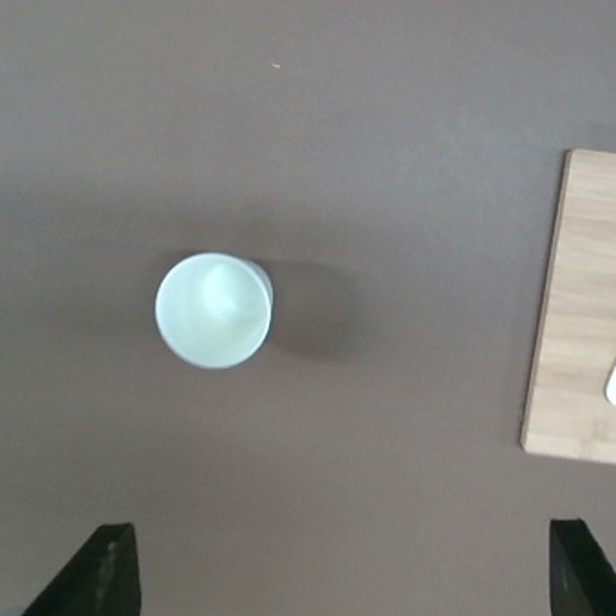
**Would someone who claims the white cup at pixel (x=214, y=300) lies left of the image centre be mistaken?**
no

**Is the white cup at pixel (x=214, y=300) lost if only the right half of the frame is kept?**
yes

